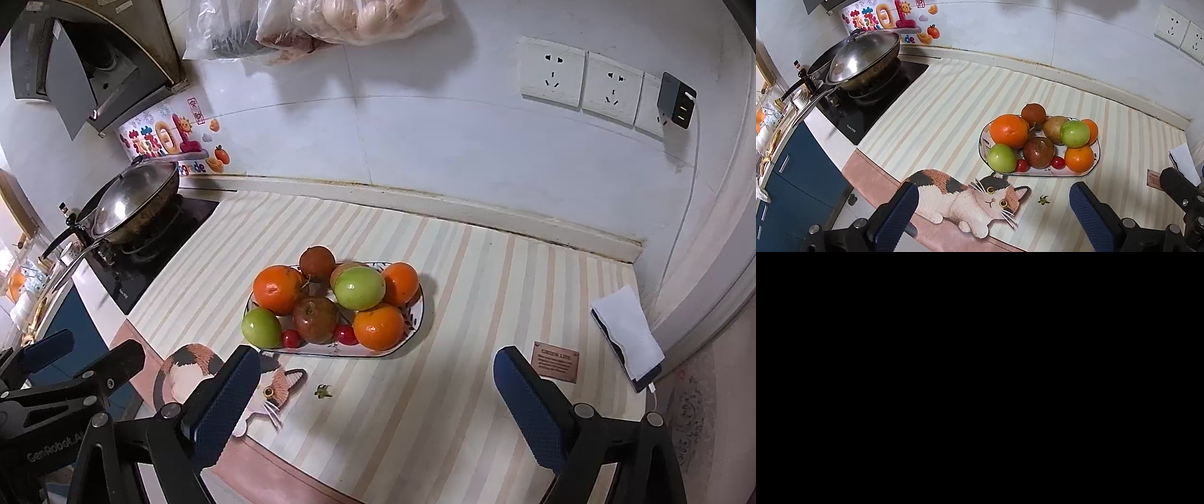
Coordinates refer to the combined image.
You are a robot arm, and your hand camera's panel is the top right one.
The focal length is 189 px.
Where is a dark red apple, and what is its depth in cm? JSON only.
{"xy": [1038, 152], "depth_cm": 35.4}
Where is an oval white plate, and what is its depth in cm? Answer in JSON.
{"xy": [1097, 157], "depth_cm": 37.1}
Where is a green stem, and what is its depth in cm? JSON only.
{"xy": [1043, 200], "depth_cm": 35.0}
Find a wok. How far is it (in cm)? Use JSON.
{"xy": [865, 61], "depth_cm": 45.9}
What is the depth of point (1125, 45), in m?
0.37
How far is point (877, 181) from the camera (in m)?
0.40
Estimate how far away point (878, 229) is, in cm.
6.4
